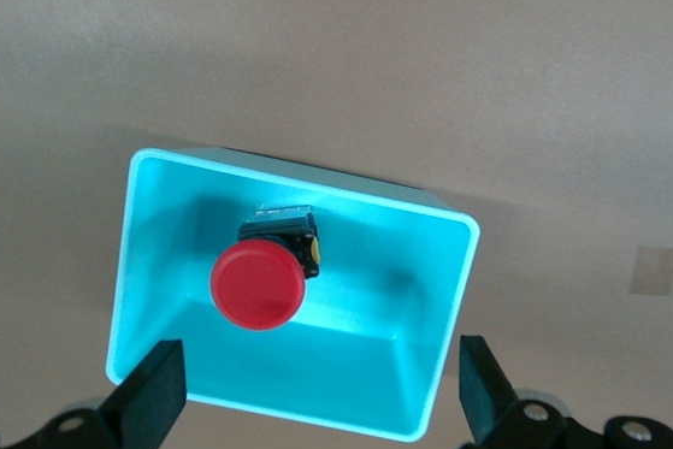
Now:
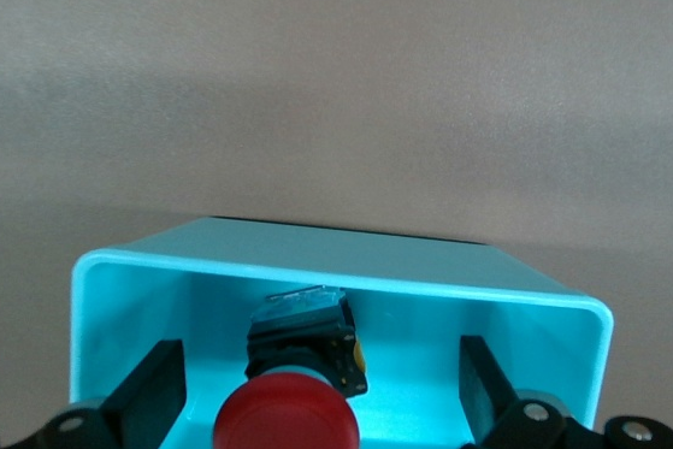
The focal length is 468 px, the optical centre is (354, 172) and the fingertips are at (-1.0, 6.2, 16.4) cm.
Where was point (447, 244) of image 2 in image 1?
[391, 184]
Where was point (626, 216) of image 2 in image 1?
[530, 180]
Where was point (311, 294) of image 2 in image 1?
[287, 211]
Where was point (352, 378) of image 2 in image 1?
[308, 265]
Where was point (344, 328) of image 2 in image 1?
[307, 229]
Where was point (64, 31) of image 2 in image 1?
out of view
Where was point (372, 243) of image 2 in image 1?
[337, 175]
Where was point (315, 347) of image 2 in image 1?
[285, 238]
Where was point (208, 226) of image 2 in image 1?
[219, 151]
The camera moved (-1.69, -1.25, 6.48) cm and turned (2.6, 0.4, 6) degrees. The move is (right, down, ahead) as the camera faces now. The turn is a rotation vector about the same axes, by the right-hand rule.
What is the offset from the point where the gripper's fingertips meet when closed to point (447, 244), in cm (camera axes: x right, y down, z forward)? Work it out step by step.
In image 1: (391, 184)
Lens distortion: small
Without the rotation = (391, 184) rotated by (-2.6, -0.4, -6) degrees = (390, 201)
Disparity in x = 390 - 447 = -57 px
Pixels from centre = 390 - 354 = 36 px
Depth = (focal length · move right - pixels from centre · move ahead) / disparity = (468 · (-1.69) - 36 · 6.48) / (-57) = (-790.92 - 233.28) / (-57) = -1024.2 / (-57) = 18.0 cm
Right of the camera = (x - centre x) · depth / focal length = (447 - 354) · 18.0 / 468 = 3.6 cm
Down from the camera = (y - centre y) · depth / focal length = (244 - 172) · 18.0 / 468 = 2.8 cm
Offset = (right, down, depth) - fingertips = (3.6, 2.8, 18.0) - (-1.0, 6.2, 16.4) = (4.6, -3.4, 1.6) cm
If I closed now, would that point be between the fingertips? no
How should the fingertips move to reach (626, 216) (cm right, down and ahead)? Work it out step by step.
In image 1: (530, 180)
Lens distortion: small
Without the rotation = (530, 180) rotated by (-2.6, -0.4, -6) degrees = (527, 183)
Disparity in x = 527 - 626 = -99 px
Pixels from centre = 527 - 354 = 173 px
Depth = (focal length · move right - pixels from centre · move ahead) / disparity = (468 · (-1.69) - 173 · 6.48) / (-99) = (-790.92 - 1121.04) / (-99) = -1911.96 / (-99) = 19.3 cm
Right of the camera ≈ 11.4 cm
Down from the camera ≈ 1.8 cm
Offset = (right, down, depth) - fingertips = (11.4, 1.8, 19.3) - (-1.0, 6.2, 16.4) = (12.4, -4.4, 2.9) cm
If I closed now, would that point be between the fingertips? no
